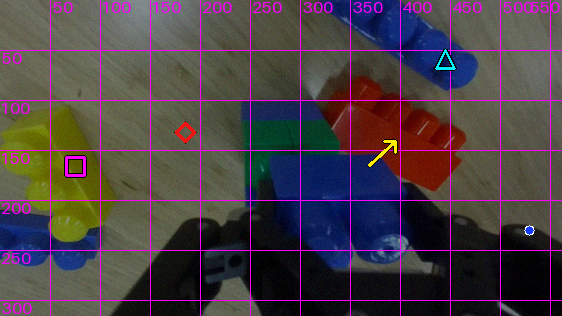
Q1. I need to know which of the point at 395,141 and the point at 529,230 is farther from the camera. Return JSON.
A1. {"value": "point at 395,141"}

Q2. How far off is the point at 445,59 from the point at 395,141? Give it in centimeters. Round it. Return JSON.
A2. {"value_cm": 7}

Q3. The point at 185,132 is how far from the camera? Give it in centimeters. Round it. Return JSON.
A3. {"value_cm": 28}

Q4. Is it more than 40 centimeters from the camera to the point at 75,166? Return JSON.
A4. {"value": false}

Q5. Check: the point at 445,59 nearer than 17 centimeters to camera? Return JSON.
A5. {"value": false}

